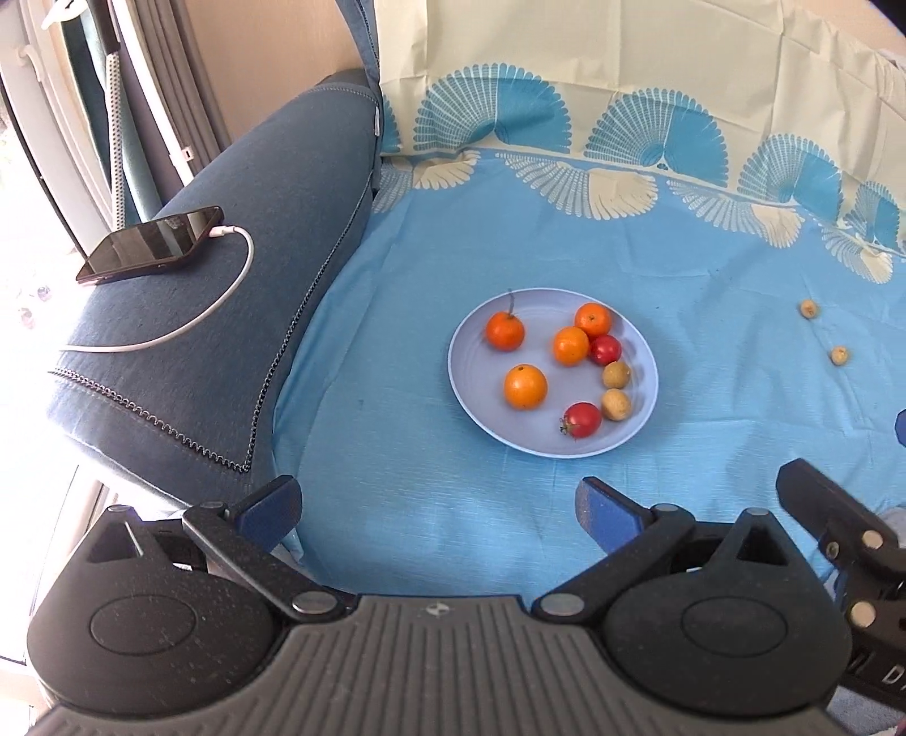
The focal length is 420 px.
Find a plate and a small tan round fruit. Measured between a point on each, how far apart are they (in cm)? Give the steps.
Plate: pixel (476, 369), depth ≈ 38.0 cm
Small tan round fruit: pixel (615, 402), depth ≈ 33.3 cm
Offset across the image ≈ 11.8 cm
Depth offset = 38.0 - 33.3 = 4.7 cm
Total distance = √(offset across the image² + depth offset²) = √(11.8² + 4.7²) = 12.7 cm
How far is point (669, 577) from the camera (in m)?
0.061
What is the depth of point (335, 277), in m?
0.476
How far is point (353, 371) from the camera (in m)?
0.396
